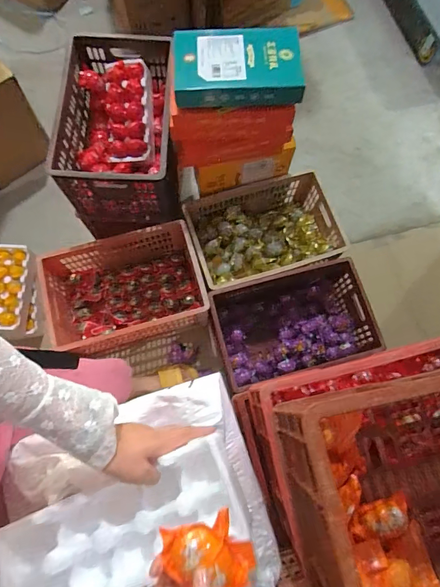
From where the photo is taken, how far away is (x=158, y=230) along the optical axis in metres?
1.219

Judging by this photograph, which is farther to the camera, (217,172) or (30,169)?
(30,169)

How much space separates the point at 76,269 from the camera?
50.85 inches

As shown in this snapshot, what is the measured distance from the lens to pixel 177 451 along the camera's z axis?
462mm

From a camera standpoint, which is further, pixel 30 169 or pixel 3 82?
pixel 30 169

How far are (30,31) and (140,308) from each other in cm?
152.1

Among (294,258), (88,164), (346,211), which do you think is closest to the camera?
(88,164)

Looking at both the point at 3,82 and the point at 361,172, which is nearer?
the point at 3,82

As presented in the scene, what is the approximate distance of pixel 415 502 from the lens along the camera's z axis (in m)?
0.554

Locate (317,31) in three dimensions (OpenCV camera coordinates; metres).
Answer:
(0.420, -1.122, 1.623)

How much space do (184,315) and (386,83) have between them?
134.6 centimetres

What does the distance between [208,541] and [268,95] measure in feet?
2.918

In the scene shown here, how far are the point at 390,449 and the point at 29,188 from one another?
1548 millimetres

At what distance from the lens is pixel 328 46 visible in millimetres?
1635

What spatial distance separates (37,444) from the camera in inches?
21.57

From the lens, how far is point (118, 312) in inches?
52.04

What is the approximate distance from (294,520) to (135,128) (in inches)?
42.35

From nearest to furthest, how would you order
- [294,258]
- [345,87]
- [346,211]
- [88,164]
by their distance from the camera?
[88,164]
[294,258]
[346,211]
[345,87]

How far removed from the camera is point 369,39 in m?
1.640

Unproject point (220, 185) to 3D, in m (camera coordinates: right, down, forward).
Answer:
(0.001, -0.352, 1.234)

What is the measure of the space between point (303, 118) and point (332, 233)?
1.971ft

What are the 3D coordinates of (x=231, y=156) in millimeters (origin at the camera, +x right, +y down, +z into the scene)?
(31, -385, 1064)

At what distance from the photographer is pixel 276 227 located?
1373 mm
